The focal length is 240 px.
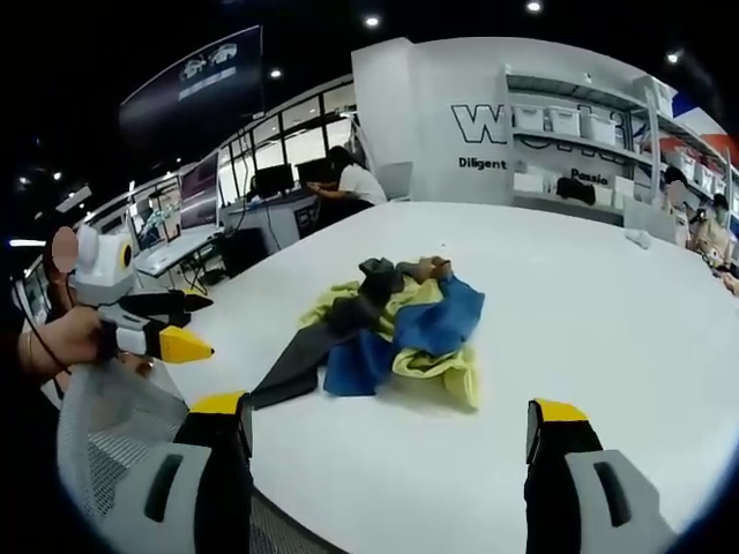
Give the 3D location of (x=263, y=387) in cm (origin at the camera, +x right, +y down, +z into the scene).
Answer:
(-14.5, 11.8, 25.1)

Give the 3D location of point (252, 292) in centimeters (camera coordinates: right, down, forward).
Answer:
(-29.3, 0.7, 48.6)

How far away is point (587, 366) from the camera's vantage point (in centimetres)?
21.0

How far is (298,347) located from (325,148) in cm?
387.3

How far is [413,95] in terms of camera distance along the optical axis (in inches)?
77.84

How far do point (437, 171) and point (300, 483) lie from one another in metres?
2.871

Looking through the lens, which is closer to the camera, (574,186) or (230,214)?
(574,186)

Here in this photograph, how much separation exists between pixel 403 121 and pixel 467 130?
2.280ft

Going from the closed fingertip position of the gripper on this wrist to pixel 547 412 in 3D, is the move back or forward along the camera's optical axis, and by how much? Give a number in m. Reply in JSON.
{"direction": "back", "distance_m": 0.053}

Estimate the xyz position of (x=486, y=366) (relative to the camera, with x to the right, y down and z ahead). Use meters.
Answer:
(0.117, 0.087, 0.250)

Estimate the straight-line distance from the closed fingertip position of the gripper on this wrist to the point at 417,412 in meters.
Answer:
0.110

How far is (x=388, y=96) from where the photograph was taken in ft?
6.618

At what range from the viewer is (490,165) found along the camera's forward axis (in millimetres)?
2202

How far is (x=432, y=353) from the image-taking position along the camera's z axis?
0.769 feet

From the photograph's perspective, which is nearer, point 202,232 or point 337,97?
point 202,232

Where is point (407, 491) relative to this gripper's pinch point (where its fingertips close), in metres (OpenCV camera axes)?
(0.007, 0.106, 0.017)

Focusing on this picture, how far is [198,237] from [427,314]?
685mm

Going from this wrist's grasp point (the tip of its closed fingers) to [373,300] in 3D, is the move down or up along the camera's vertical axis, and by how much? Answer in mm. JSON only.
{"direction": "up", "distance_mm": 41}

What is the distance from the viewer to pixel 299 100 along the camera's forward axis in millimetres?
2962

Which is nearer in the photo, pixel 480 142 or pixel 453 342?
pixel 453 342

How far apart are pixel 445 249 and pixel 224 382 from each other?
52.1 cm

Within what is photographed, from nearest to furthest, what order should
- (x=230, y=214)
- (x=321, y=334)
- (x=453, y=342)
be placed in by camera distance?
1. (x=453, y=342)
2. (x=321, y=334)
3. (x=230, y=214)

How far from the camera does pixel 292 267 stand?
1.903 feet

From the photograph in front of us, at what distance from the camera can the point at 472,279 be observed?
424 mm

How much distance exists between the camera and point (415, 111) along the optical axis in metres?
2.072

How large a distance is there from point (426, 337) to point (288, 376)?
170 mm

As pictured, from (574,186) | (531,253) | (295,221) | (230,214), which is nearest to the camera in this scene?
(531,253)
